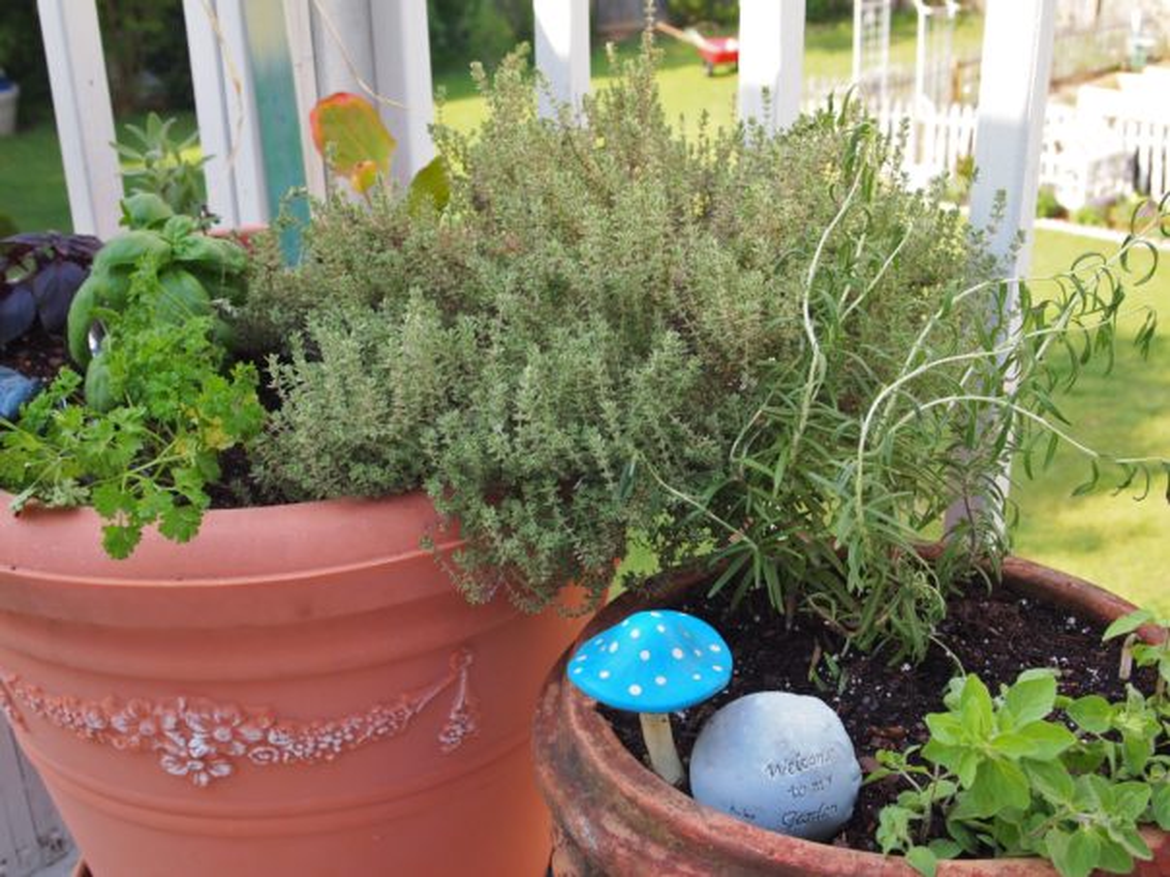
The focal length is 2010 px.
Input: Estimate, in the real 3D scene, the distance from the herb plant at (578, 324) to the blue mushroom with white polka dot at (653, 674). Give it in millimeters.
Output: Approximately 224 millimetres.
Input: How far off is the point at (682, 388) from the garden stone at (777, 765) in millimeters?
Output: Close to 213 millimetres.
Input: From this vantage point, how far off is the herb plant at (578, 324) in millimeters?
Output: That's 1079 millimetres.
Input: I want to know how far the point at (785, 62) is from the point at (314, 690). Give it in millimeters.
Output: The distance is about 537 millimetres.
Input: What's the distance to the blue mushroom with white polka dot from the camera position in millimeters?
Output: It's roughly 940 millimetres from the lens.
Input: Depth to the garden stone at (777, 765), please. Give it in millimeters.
Output: I'd estimate 949 millimetres.
Input: If you measured from the camera, would the point at (785, 62) or the point at (682, 388) be closer?
Output: The point at (682, 388) is nearer.
